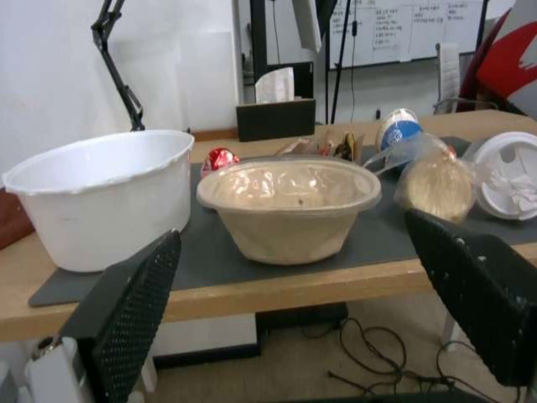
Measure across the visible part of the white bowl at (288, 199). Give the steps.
Real size ~ 13.4 cm
Edges: (288, 158), (288, 264)
Size in the image = 264 - 158 = 106 px
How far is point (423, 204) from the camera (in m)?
0.33
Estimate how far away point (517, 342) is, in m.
0.06
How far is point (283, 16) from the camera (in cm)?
252.8
